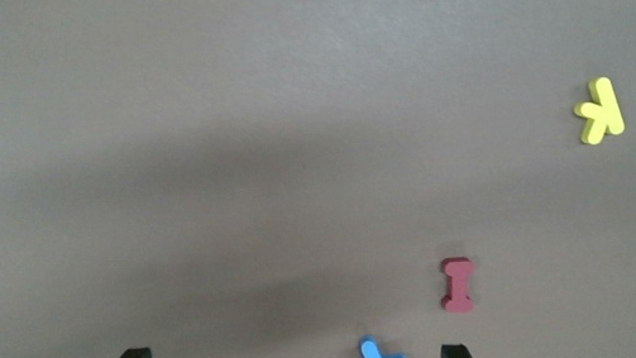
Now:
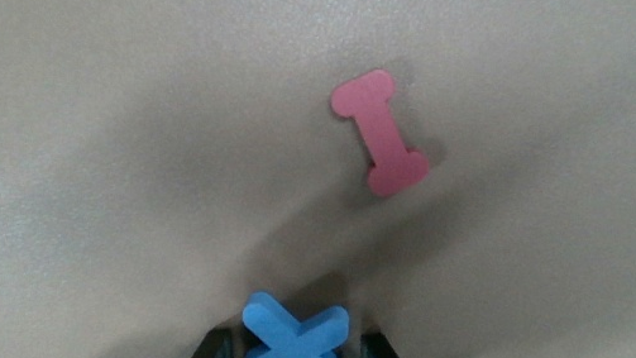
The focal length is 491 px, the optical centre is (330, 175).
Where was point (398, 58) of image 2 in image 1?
[476, 257]
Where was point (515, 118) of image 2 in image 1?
[512, 298]
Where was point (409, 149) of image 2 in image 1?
[467, 297]
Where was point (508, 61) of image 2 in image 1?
[519, 274]
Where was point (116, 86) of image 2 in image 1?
[352, 222]
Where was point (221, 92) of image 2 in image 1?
[397, 243]
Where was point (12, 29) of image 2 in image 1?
[318, 181]
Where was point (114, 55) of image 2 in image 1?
[358, 209]
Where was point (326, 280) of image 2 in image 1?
[404, 340]
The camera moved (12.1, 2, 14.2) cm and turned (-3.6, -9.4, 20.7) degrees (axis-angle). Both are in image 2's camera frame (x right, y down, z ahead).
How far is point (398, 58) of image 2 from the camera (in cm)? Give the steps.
In image 1: (476, 257)
Lens distortion: small
Corrected for the turn = (476, 257) rotated by (3.6, 9.4, -20.7) degrees = (582, 155)
Disparity in x = 582 − 398 = 184 px
Pixels from centre = 582 − 330 = 252 px
Depth = (focal length × move right − pixels from centre × move ahead) / disparity = (491 × 12.1 − 252 × 14.2) / 184 = (5941.1 − 3578.4) / 184 = 2362.7 / 184 = 12.8 cm
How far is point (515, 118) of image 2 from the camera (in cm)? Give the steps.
In image 1: (512, 298)
Lens distortion: small
Corrected for the turn = (512, 298) rotated by (3.6, 9.4, -20.7) degrees = (636, 183)
Disparity in x = 636 − 515 = 121 px
Pixels from centre = 636 − 330 = 306 px
Depth = (focal length × move right − pixels from centre × move ahead) / disparity = (491 × 12.1 − 306 × 14.2) / 121 = (5941.1 − 4345.2) / 121 = 1595.9 / 121 = 13.2 cm
